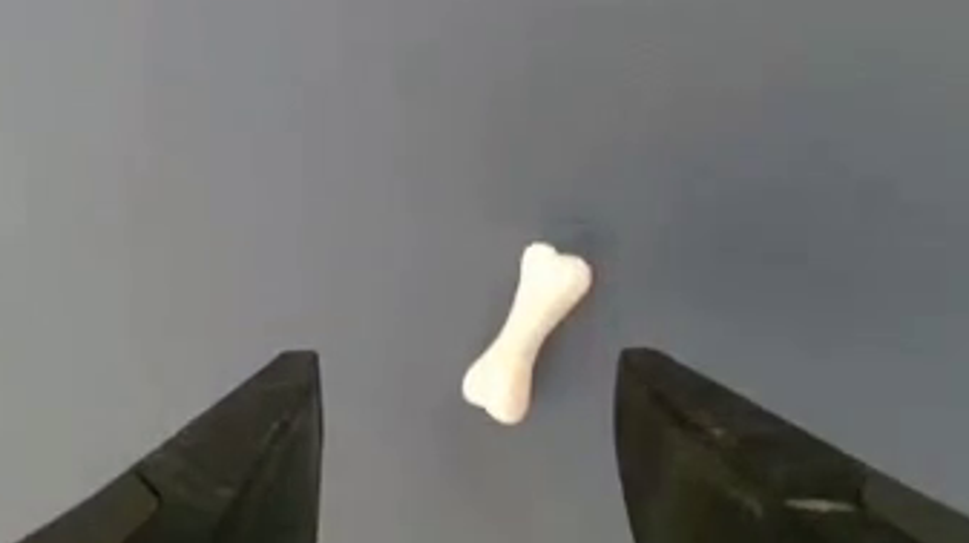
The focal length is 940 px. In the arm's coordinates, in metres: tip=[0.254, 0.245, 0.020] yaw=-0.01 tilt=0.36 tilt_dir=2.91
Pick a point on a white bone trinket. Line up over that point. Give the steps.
White bone trinket: at (521, 328)
Going straight down, the gripper lands at: (530, 311)
Gap right in the picture ≈ -0.001 m
Gap up in the picture ≈ -0.002 m
Picture right, in the arm's axes = (cos(yaw), sin(yaw)) = (cos(-0.01), sin(-0.01)) = (1.000, -0.010)
Picture up, in the arm's axes = (-sin(yaw), cos(yaw)) = (0.010, 1.000)
Move = gap right · picture right + gap up · picture up = -0.001 · (1.000, -0.010) + (-0.002) · (0.010, 1.000) = (-0.001, -0.002) m
Goal = tip + move = (0.254, 0.245) + (-0.001, -0.002) = (0.253, 0.243) m
Length of the move = √((-0.001)² + (-0.002)²) = 0.002 m
Lined up before moving (within 0.02 m)? 0.002 < 0.02, so yes
